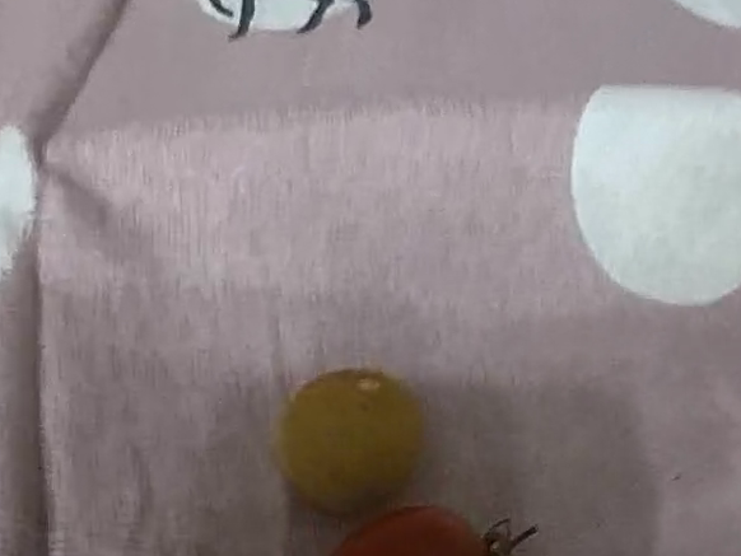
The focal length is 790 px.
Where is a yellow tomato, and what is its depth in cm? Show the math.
Position in the image: (349, 438)
Opposite edges: (275, 442), (425, 442)
Size in pixels = 425 - 275 = 150 px
Actual size: about 2.9 cm
Distance = focal length * actual size / size in pixels = 790 * 2.9 / 150 = 15.3 cm
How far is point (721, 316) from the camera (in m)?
0.20
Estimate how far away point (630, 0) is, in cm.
29.6
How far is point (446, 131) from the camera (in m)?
0.18
